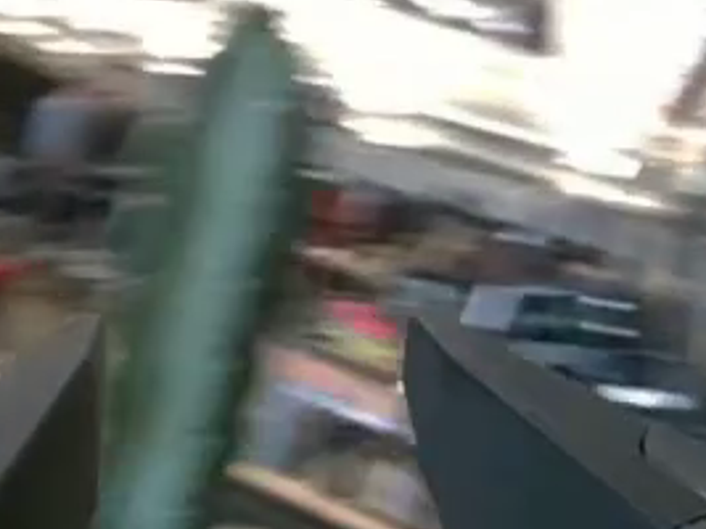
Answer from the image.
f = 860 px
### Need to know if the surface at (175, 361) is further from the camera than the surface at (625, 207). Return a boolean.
false

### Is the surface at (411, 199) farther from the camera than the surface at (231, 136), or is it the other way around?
surface at (411, 199)

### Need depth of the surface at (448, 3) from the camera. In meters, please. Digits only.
4.01

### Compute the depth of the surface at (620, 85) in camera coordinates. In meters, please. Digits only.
4.14

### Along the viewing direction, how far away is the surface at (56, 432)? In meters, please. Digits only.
0.08

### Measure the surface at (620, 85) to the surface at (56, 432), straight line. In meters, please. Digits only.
4.32

